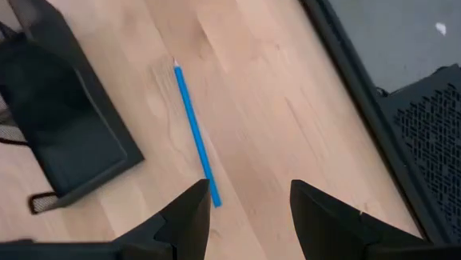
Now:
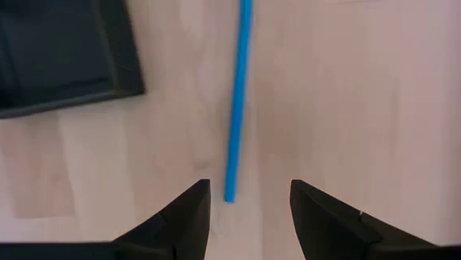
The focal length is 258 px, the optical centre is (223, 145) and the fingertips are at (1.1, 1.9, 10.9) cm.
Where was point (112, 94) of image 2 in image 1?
[126, 163]
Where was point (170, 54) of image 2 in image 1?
[151, 131]
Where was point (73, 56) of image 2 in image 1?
[97, 154]
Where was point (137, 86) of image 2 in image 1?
[138, 155]
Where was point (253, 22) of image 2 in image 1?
[192, 101]
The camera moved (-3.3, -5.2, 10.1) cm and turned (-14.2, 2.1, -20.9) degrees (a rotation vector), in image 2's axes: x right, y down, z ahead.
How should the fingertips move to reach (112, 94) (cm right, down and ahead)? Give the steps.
Match in image 1: (126, 163)
Lens distortion: small
Corrected for the turn = (126, 163) rotated by (14.2, -2.1, 20.9) degrees = (124, 60)
Shift in y = 60 - 94 = -34 px
Pixels from centre = 60 - 145 = -85 px
Depth = (focal length · move down - pixels from centre · move ahead) / shift = (258 · (-5.2) - (-85) · 10.1) / (-34) = (-1341.6 - (-858.5)) / (-34) = -483.1 / (-34) = 14.2 cm
Right of the camera = (x - centre x) · depth / focal length = (112 - 223) · 14.2 / 258 = -6.1 cm
Down from the camera = (y - centre y) · depth / focal length = (94 - 145) · 14.2 / 258 = -2.8 cm
Offset = (right, down, depth) - fingertips = (-6.1, -2.8, 14.2) - (1.1, 1.9, 10.9) = (-7.2, -4.7, 3.3) cm
Between the fingers? no
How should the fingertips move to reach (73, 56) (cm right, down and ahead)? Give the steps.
Match in image 1: (97, 154)
Lens distortion: small
Corrected for the turn = (97, 154) rotated by (14.2, -2.1, 20.9) degrees = (97, 39)
Shift in x = 97 - 73 = 24 px
Pixels from centre = 97 - 223 = -126 px
Depth = (focal length · move right - pixels from centre · move ahead) / shift = (258 · (-3.3) - (-126) · 10.1) / 24 = (-851.4 - (-1272.6)) / 24 = 421.2 / 24 = 17.6 cm
Right of the camera = (x - centre x) · depth / focal length = (73 - 223) · 17.6 / 258 = -10.2 cm
Down from the camera = (y - centre y) · depth / focal length = (56 - 145) · 17.6 / 258 = -6.1 cm
Offset = (right, down, depth) - fingertips = (-10.2, -6.1, 17.6) - (1.1, 1.9, 10.9) = (-11.3, -8.0, 6.7) cm
Between the fingers? no
